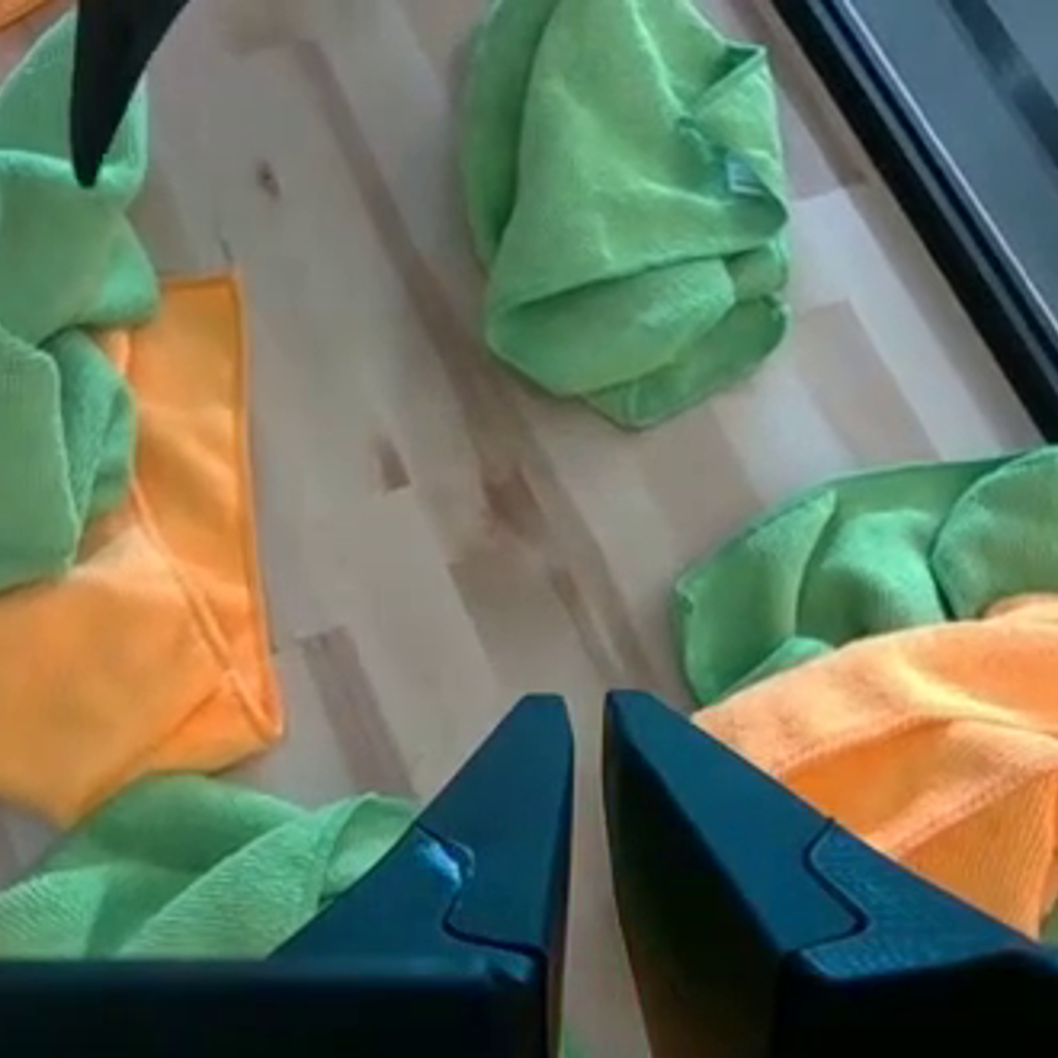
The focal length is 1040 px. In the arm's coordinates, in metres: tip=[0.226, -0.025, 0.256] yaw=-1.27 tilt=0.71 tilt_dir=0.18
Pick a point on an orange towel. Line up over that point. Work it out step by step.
Orange towel: pixel (1001, 738)
Where the gripper would land: (462, 884)
Offset right in the image ≈ 0.161 m
Offset up in the image ≈ 0.039 m
Image right, in the arm's axes = (cos(yaw), sin(yaw)) = (cos(-1.27), sin(-1.27)) = (0.296, -0.955)
Image up, in the arm's axes = (-sin(yaw), cos(yaw)) = (0.955, 0.296)
Move = offset right · image right + offset up · image up = 0.161 · (0.296, -0.955) + 0.039 · (0.955, 0.296) = (0.085, -0.142) m
New position = tip + move = (0.226, -0.025) + (0.085, -0.142) = (0.311, -0.167) m
Length of the move = √(0.085² + (-0.142)²) = 0.165 m
Lined up already (within 0.02 m)? 0.165 ≥ 0.02, so no
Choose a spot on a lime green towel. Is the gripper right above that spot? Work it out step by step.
Lime green towel: pixel (902, 546)
Where the gripper would land: (462, 884)
Offset right in the image ≈ 0.175 m
Offset up in the image ≈ 0.130 m
Image right, in the arm's axes = (cos(yaw), sin(yaw)) = (cos(-1.27), sin(-1.27)) = (0.296, -0.955)
Image up, in the arm's axes = (-sin(yaw), cos(yaw)) = (0.955, 0.296)
Move = offset right · image right + offset up · image up = 0.175 · (0.296, -0.955) + 0.130 · (0.955, 0.296) = (0.176, -0.129) m
New position = tip + move = (0.226, -0.025) + (0.176, -0.129) = (0.402, -0.154) m
Length of the move = √(0.176² + (-0.129)²) = 0.218 m
Lined up (within 0.02 m)? 0.218 ≥ 0.02, so no
